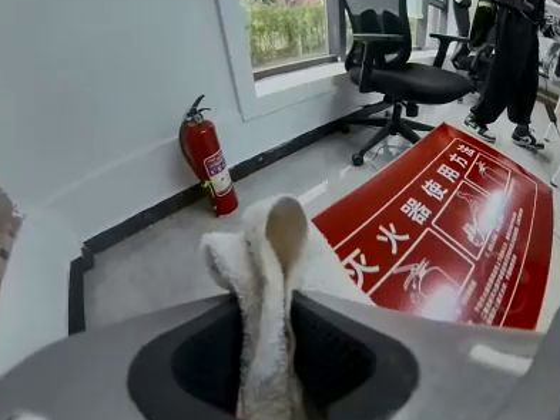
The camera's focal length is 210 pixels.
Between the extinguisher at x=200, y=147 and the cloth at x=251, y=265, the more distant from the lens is the extinguisher.
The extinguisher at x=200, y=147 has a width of 5.0in.
